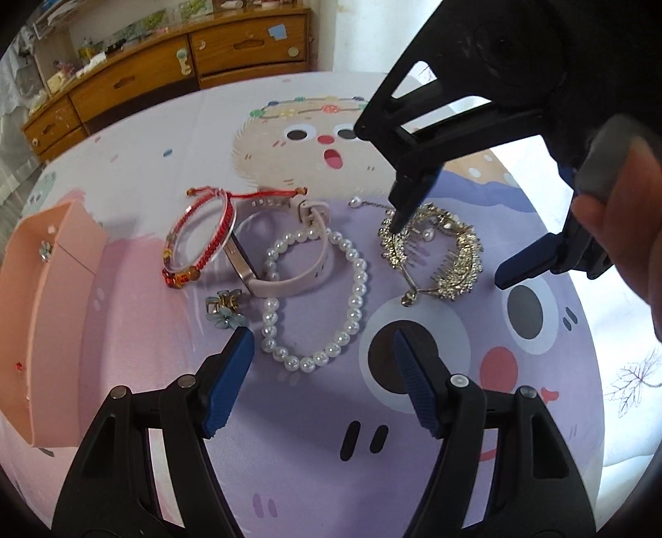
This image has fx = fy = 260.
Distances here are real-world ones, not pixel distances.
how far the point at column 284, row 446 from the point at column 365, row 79 Somewhere around 39.6 centimeters.
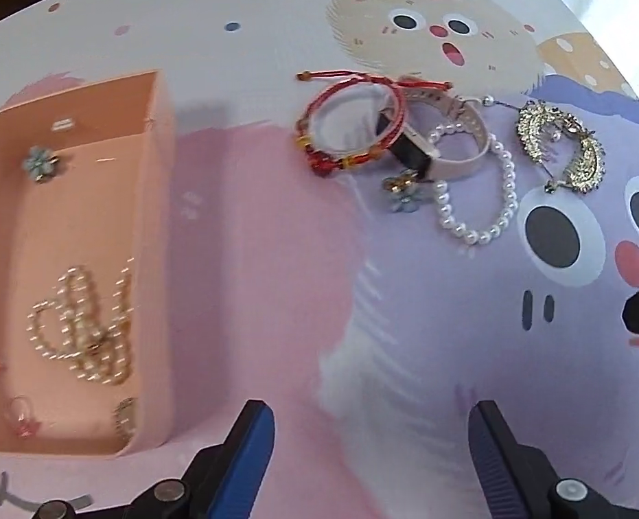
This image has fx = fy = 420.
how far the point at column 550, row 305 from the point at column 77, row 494 Somewhere around 27.2 centimeters.
